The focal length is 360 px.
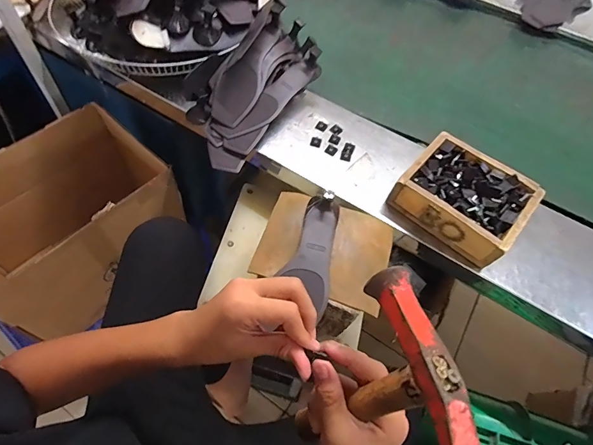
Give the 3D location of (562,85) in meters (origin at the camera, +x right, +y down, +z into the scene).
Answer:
(0.585, -0.303, 0.866)

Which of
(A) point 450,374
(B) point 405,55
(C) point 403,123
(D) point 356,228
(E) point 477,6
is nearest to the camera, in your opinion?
(A) point 450,374

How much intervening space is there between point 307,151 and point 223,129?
0.521ft

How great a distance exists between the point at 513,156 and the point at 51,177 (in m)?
1.061

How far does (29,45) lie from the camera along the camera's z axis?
0.779 metres

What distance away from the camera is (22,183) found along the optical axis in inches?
32.63

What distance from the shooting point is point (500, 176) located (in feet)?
1.993

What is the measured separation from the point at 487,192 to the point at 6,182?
100.6 cm

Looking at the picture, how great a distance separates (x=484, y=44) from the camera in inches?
36.67

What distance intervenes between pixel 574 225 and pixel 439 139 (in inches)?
10.12

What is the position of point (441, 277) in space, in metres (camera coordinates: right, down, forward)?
(0.460, 0.178, 1.213)

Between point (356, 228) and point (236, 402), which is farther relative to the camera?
point (236, 402)

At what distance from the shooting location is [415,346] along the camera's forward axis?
0.246 m

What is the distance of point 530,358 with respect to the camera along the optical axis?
1.492 m

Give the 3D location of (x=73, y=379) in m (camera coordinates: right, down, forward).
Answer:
(-0.232, 0.163, 0.352)

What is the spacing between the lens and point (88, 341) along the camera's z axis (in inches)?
14.23

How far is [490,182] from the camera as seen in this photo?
1.991 feet

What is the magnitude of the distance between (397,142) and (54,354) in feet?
2.076

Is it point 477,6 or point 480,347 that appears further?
point 480,347

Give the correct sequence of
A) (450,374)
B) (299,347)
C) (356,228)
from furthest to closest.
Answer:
(356,228), (299,347), (450,374)

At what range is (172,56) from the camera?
646mm

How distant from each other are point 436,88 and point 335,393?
0.710 meters

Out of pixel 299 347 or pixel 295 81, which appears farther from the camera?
pixel 295 81
